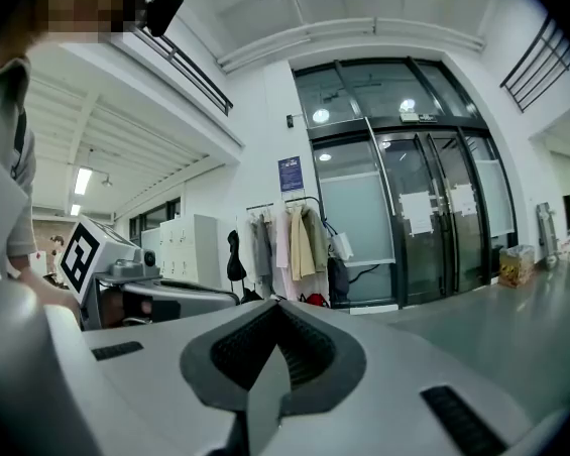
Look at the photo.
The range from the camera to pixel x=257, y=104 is 2177 millimeters.
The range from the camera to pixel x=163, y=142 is 1663 millimeters.
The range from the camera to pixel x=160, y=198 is 2981 millimeters.
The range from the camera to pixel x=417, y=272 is 1666 millimeters.
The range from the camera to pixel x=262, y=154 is 2074 millimeters.
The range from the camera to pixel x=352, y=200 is 2022 millimeters.
